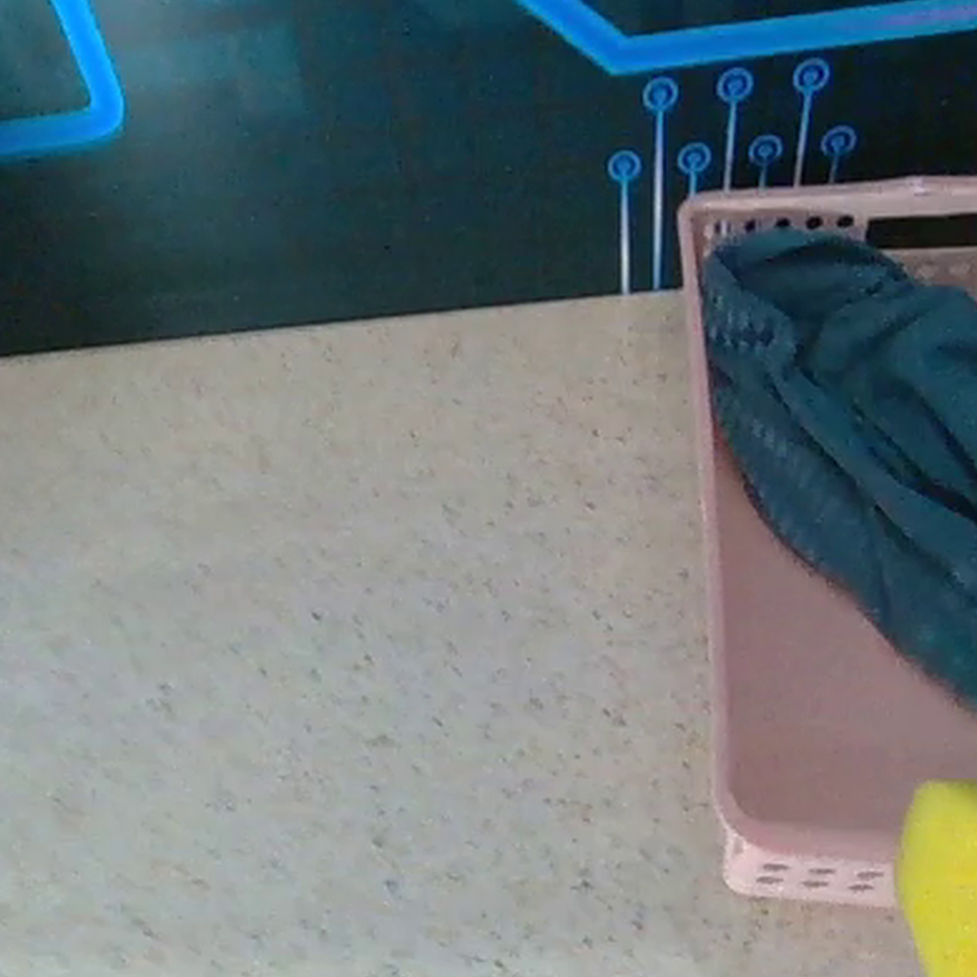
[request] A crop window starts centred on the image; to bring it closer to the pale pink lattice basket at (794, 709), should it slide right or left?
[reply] right
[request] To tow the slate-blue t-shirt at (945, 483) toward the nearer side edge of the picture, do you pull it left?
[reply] no
